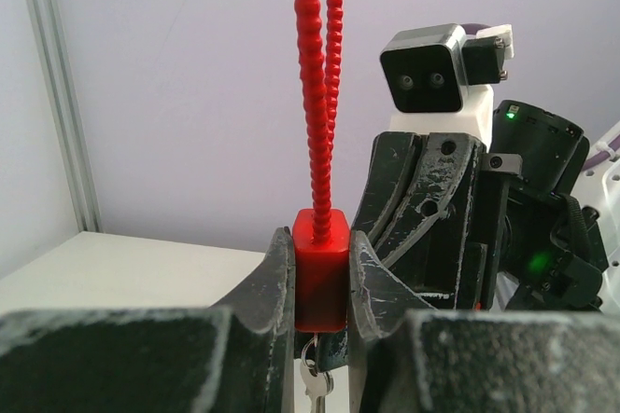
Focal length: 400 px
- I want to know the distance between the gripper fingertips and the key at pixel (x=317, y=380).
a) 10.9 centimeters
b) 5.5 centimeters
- b)
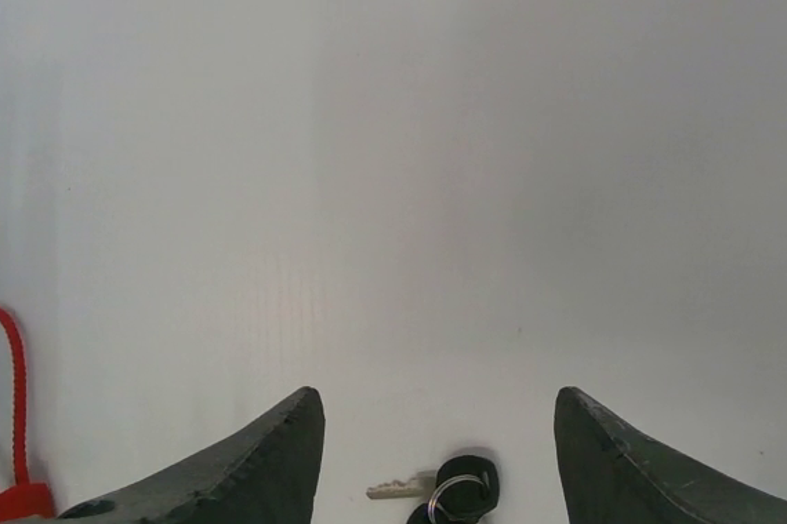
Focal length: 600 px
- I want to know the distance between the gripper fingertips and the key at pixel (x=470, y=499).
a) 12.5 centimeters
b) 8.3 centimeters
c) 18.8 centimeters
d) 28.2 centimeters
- b)
